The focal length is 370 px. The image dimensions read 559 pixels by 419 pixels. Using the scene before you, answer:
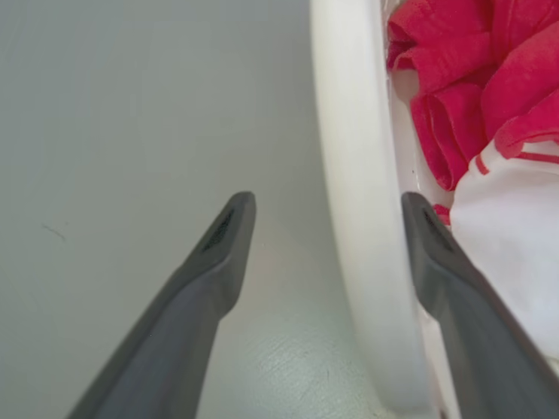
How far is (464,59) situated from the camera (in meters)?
0.143

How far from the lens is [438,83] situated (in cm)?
14.6

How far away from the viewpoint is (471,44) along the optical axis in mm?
142

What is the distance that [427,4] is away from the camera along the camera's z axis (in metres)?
0.139
